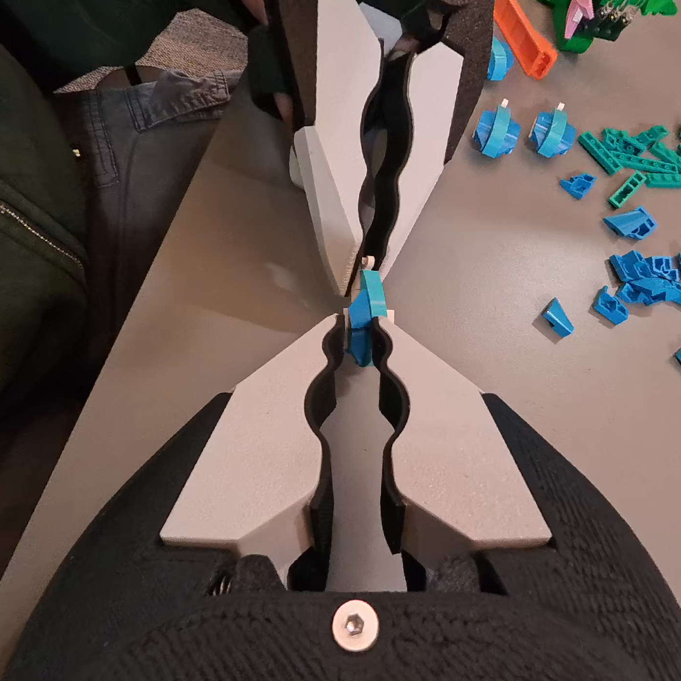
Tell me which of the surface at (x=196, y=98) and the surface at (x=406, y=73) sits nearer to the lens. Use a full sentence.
Of the surface at (x=196, y=98) and the surface at (x=406, y=73), nearest the camera position is the surface at (x=406, y=73).
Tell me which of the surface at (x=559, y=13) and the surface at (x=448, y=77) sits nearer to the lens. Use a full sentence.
Of the surface at (x=559, y=13) and the surface at (x=448, y=77), nearest the camera position is the surface at (x=448, y=77).
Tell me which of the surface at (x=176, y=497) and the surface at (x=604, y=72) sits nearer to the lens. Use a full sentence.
Of the surface at (x=176, y=497) and the surface at (x=604, y=72), nearest the camera position is the surface at (x=176, y=497).
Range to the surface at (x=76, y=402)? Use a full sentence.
The surface at (x=76, y=402) appears at a camera distance of 266 millimeters.
